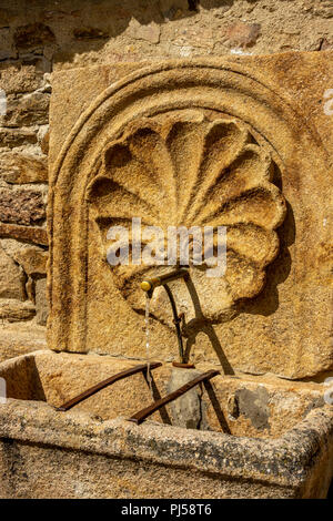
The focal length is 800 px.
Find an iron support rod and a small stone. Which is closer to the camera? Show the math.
Iron support rod: pixel (107, 384), depth ≈ 217.6 cm
Small stone: pixel (41, 302), depth ≈ 270.6 cm
Compare the depths: 217.6 < 270.6
Closer to the camera: iron support rod
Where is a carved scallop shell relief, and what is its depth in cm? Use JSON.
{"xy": [192, 198], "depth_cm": 231.4}
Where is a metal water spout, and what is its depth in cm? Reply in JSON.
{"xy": [177, 317], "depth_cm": 230.4}
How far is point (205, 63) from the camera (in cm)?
227.5
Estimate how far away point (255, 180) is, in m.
2.209
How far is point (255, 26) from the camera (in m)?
2.347
